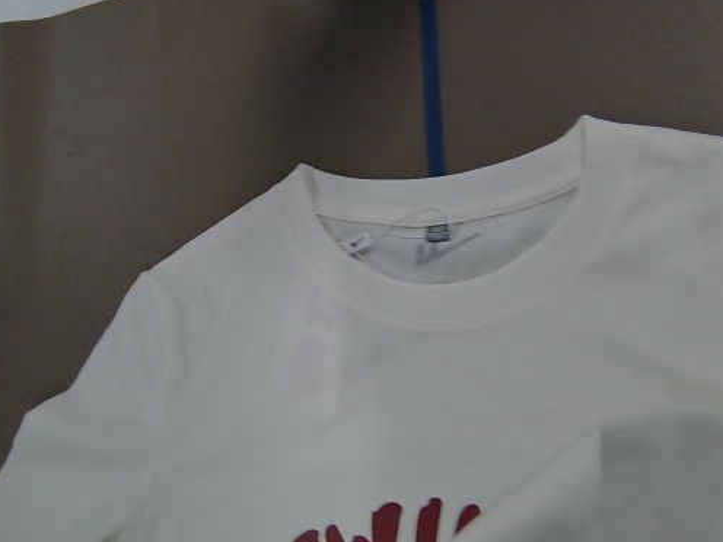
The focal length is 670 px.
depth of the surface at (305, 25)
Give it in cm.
43.6
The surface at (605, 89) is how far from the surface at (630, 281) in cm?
10.3
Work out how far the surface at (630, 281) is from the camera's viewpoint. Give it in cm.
34.3
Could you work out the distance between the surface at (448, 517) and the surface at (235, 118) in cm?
27.9
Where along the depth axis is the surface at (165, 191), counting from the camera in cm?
45.6
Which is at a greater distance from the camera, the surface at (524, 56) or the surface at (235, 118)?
surface at (235, 118)
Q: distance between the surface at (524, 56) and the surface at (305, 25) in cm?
14.2
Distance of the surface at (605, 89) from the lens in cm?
36.4
